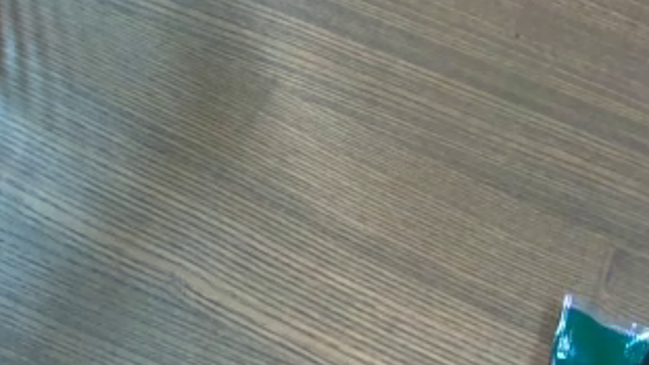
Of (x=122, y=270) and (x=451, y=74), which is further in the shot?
(x=451, y=74)

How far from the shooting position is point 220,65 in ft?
0.954

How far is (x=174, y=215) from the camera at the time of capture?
27.3cm

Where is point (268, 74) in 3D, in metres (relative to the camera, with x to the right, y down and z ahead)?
(-0.025, -0.048, 0.294)

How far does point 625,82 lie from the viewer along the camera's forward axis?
1.052ft

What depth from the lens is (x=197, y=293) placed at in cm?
26.7

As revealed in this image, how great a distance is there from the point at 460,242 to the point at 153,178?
130 millimetres

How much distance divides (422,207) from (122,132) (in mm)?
130

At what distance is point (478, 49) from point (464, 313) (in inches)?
4.70

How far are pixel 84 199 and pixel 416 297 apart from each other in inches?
5.52

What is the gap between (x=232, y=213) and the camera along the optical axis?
0.908ft

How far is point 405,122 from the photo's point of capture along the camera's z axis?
0.299m

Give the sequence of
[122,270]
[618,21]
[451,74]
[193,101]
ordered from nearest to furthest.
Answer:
[122,270] < [193,101] < [451,74] < [618,21]

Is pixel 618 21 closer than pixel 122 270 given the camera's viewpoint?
No

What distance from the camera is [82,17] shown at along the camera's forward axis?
0.286 metres

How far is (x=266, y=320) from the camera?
0.269 meters

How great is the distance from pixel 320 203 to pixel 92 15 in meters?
0.128

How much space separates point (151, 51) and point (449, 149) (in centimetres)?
13.6

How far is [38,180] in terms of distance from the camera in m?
0.267

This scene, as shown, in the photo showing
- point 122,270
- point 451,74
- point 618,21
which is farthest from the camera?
point 618,21

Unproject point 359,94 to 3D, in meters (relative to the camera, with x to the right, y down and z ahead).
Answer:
(0.015, -0.039, 0.298)

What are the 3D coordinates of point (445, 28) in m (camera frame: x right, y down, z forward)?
(0.055, -0.071, 0.313)

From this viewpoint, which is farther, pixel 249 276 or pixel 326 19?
pixel 326 19
